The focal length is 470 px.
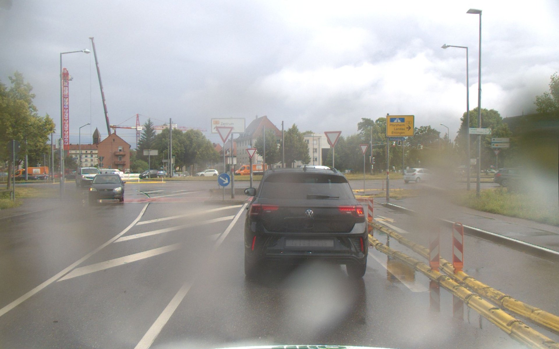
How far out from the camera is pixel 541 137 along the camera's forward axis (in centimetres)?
2490

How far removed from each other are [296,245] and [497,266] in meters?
3.25

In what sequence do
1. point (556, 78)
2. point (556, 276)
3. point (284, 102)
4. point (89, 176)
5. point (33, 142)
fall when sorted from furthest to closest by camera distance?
point (89, 176) > point (33, 142) > point (556, 78) > point (284, 102) > point (556, 276)

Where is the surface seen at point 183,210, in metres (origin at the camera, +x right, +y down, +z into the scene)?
(-3.96, 1.46, 18.52)

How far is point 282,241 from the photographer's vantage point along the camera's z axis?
20.4ft

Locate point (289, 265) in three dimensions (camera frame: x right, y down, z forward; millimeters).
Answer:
(77, 1175, 6152)

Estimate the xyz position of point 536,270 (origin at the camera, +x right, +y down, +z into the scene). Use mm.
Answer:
(3724, 1398, 6947)

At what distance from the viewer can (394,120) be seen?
1005 inches

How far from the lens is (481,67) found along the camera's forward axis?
20663 mm

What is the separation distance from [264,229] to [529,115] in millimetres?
24262

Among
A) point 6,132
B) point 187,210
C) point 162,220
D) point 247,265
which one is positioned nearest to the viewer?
point 247,265

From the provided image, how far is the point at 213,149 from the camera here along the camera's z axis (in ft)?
68.9

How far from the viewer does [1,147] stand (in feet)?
116

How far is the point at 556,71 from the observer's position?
82.7ft

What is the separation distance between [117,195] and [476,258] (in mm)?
21888

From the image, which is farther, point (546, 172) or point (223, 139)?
point (546, 172)

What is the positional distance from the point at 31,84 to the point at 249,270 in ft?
119

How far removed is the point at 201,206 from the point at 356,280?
14.2 m

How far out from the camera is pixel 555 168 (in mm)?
23512

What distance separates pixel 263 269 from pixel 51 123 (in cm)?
3420

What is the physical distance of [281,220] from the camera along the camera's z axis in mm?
6275

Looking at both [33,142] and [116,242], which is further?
[33,142]

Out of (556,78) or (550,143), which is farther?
(556,78)
